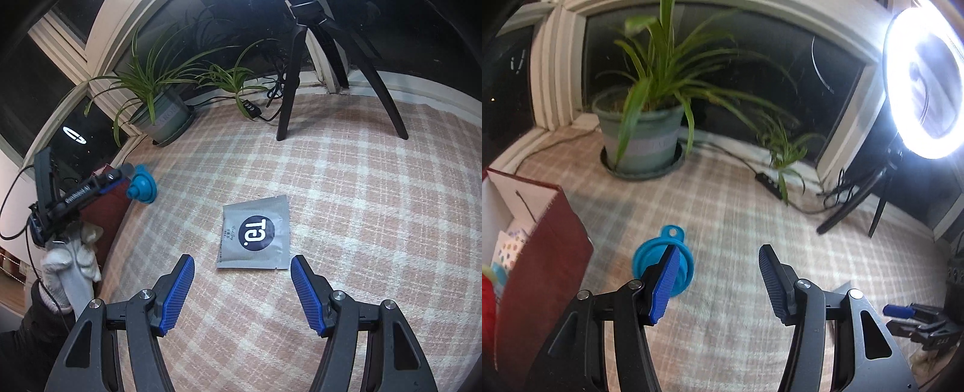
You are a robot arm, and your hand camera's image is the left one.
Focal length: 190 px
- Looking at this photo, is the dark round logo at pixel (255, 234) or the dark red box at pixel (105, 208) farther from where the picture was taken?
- The dark red box.
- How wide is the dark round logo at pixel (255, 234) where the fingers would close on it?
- Roughly 3.8 cm.
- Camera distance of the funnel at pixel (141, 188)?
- Roughly 29.4 cm.
